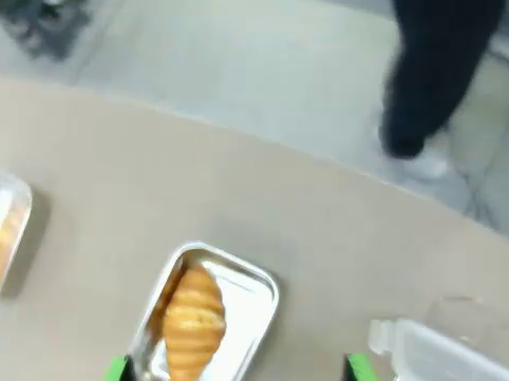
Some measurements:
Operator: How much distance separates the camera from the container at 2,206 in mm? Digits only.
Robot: 563
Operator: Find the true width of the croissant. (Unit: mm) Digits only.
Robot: 69
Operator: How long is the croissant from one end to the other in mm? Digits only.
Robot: 124
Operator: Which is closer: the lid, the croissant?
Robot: lid
